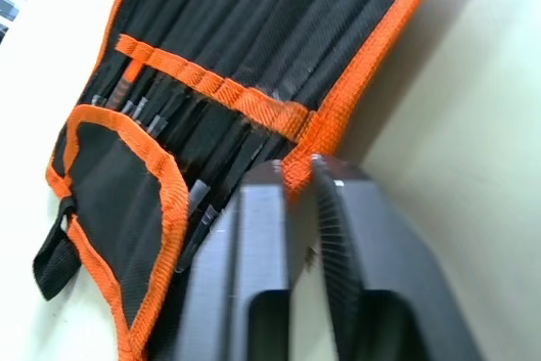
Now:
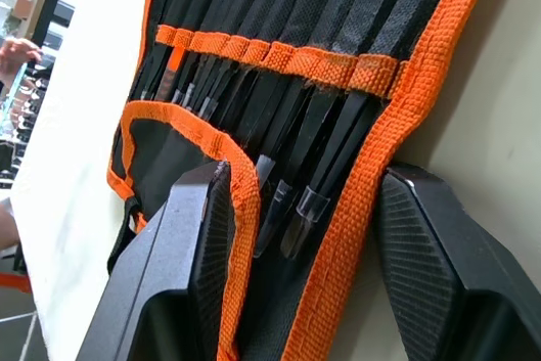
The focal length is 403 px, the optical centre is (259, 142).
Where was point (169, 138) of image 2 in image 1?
[114, 147]
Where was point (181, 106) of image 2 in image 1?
[131, 118]
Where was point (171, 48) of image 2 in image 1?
[129, 59]
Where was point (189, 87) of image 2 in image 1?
[142, 100]
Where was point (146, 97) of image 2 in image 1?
[98, 102]
